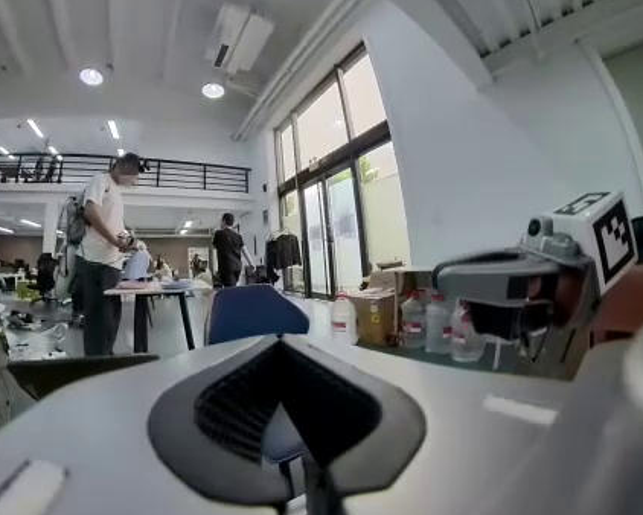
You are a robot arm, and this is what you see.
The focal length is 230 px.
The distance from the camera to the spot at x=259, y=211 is 5.75m.
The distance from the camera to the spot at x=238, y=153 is 5.94m.
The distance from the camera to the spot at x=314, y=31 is 2.91m.
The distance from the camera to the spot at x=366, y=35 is 2.59m.
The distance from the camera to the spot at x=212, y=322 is 0.75m.
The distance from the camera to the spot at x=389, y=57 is 2.43m.
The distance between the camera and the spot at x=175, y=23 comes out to 2.54m.
